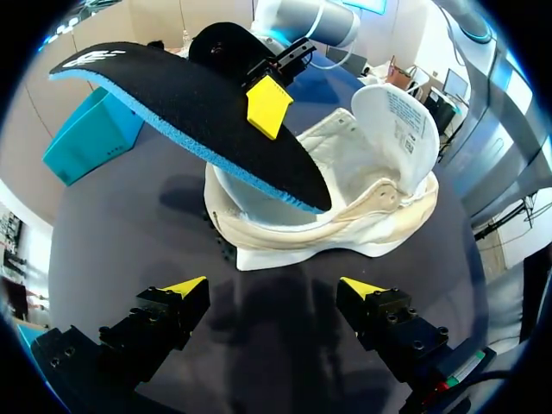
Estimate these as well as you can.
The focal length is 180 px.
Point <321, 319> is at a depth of 16 centimeters.
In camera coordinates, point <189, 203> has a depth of 22 centimeters.
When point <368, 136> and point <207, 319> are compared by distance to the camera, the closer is point <368, 136>.
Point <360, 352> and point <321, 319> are 7 centimeters apart.
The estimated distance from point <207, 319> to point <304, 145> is 20 centimeters.
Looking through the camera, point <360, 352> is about 14 centimeters away.
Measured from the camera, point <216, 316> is 16 centimeters away.
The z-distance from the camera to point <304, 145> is 15 centimeters.
